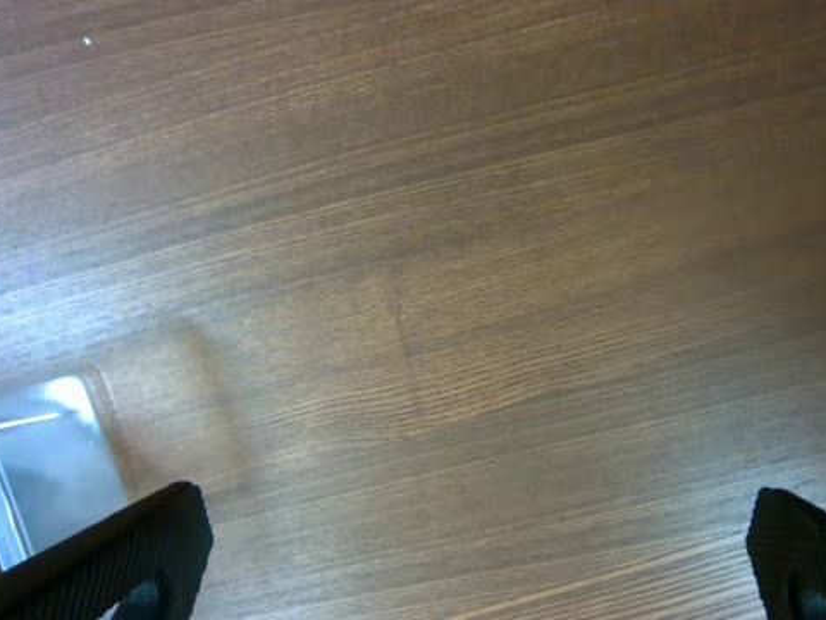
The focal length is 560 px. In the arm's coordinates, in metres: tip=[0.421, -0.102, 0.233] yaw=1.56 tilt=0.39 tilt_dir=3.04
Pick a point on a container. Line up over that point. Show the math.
Container: pixel (31, 448)
Where the gripper would land: (466, 347)
Offset right in the picture ≈ -0.266 m
Offset up in the picture ≈ -0.065 m
Picture right, in the arm's axes = (cos(yaw), sin(yaw)) = (cos(1.56), sin(1.56)) = (0.011, 1.000)
Picture up, in the arm's axes = (-sin(yaw), cos(yaw)) = (-1.000, 0.011)
Move = offset right × picture right + offset up × picture up = -0.266 × (0.011, 1.000) + (-0.065) × (-1.000, 0.011) = (0.062, -0.267) m
Goal = tip + move = (0.421, -0.102) + (0.062, -0.267) = (0.483, -0.369) m
Length of the move = √(0.062² + (-0.267)²) = 0.274 m
Lined up before moving (within 0.02 m)? 0.274 ≥ 0.02, so no
